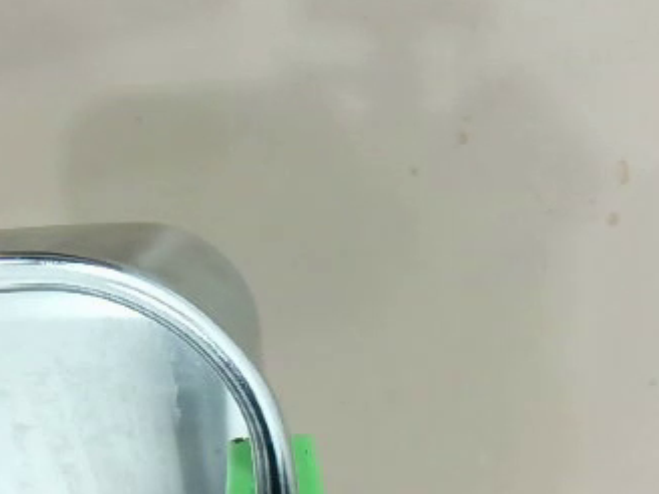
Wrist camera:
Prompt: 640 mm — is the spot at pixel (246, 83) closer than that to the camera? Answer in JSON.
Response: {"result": true}

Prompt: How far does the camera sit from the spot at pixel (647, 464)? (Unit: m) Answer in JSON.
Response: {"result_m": 0.359}

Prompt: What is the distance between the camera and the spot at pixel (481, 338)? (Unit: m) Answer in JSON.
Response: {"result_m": 0.347}

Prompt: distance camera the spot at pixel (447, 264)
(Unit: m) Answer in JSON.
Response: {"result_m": 0.339}

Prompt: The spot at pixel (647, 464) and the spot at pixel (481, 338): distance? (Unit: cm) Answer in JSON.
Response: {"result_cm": 12.4}

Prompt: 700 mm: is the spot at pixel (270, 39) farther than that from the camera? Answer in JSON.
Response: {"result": false}

